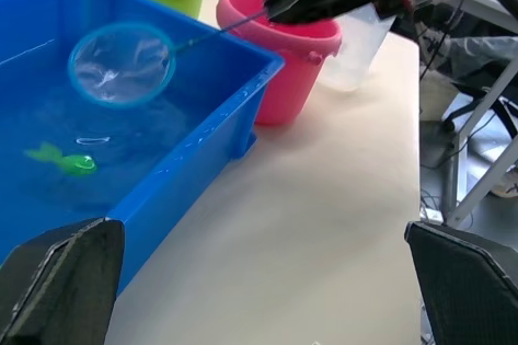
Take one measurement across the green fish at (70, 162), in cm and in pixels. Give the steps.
Physical size ≈ 4.2 cm
Edge pixels: (30, 150), (95, 170)
Size in pixels = √((95 - 30)² + (170 - 150)²) = 68 px
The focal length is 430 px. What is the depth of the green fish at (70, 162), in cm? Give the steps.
Distance from the camera = focal length · physical size / size in pixels = 430 · 4.2 / 68 = 26.6 cm
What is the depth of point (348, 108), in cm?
44.8
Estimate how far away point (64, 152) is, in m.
0.26
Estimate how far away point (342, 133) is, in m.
0.41
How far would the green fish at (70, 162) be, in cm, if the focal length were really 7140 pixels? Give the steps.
Distance from the camera = focal length · physical size / size in pixels = 7140 · 4.2 / 68 = 441.0 cm
